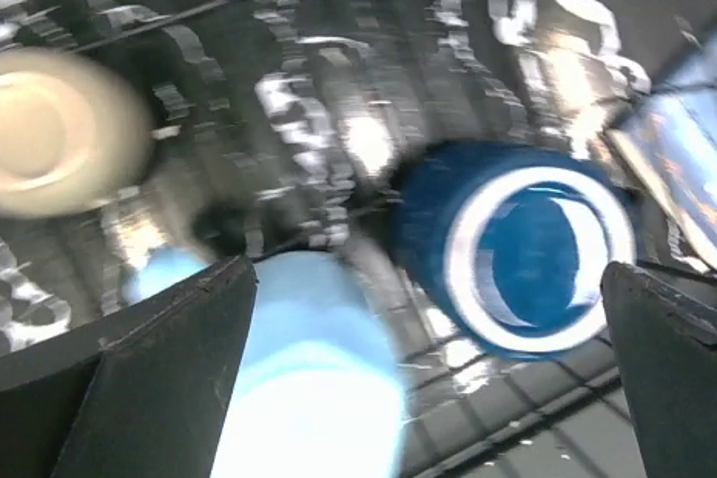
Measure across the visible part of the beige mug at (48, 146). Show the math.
Real span ≈ 6.1 cm
Edges: (48, 50), (48, 216)
Apparent span = 216 - 50 = 166 px
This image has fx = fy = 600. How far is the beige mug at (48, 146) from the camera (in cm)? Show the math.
Depth = focal length * real span / apparent span = 600 * 6.1 / 166 = 22.0 cm
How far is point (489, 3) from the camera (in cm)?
32.4
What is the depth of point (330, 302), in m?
0.211
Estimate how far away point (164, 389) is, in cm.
9.9
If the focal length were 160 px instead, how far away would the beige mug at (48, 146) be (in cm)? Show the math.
Depth = focal length * real span / apparent span = 160 * 6.1 / 166 = 5.9 cm
